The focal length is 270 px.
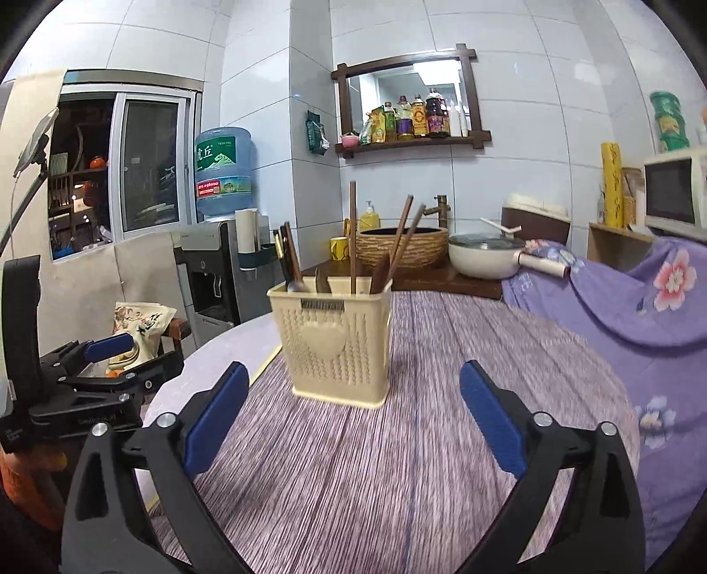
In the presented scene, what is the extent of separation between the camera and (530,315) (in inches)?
20.66

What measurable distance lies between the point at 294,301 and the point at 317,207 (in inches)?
39.21

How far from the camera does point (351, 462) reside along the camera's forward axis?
23.8 cm

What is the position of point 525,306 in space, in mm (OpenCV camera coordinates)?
(510, 64, 690)

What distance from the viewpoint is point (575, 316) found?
546 millimetres

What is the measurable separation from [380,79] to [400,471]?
1557 mm

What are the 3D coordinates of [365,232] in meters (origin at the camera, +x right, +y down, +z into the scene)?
(0.051, -0.224, 1.153)

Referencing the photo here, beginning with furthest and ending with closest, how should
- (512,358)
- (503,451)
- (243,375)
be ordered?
(512,358) > (243,375) > (503,451)

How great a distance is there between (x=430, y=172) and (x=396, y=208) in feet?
0.82

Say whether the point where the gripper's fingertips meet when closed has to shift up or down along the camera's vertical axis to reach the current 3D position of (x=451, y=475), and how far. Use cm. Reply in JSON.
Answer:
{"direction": "down", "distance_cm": 14.9}

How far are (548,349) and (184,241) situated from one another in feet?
4.31

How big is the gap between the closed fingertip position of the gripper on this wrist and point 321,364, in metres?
0.21

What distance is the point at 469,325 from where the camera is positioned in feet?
1.71

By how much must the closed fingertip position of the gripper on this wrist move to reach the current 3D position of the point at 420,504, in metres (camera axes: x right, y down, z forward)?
(0.059, 0.160, 0.048)

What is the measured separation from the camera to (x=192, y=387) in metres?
0.37

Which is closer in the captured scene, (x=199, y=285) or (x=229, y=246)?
(x=229, y=246)

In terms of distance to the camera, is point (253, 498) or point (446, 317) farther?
point (446, 317)

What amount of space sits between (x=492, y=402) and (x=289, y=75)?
1.31 meters

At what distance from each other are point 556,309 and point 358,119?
4.208 ft

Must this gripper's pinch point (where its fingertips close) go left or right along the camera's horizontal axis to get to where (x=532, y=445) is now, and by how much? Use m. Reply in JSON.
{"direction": "right", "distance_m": 0.052}

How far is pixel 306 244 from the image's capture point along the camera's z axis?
1170 mm

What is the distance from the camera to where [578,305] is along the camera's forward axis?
21.79 inches

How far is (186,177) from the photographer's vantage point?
1.08 m

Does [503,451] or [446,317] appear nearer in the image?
[503,451]

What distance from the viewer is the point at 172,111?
919mm

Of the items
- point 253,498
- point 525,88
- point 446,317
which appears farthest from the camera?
point 525,88

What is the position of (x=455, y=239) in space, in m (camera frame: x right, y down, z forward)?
(0.350, -0.155, 0.879)
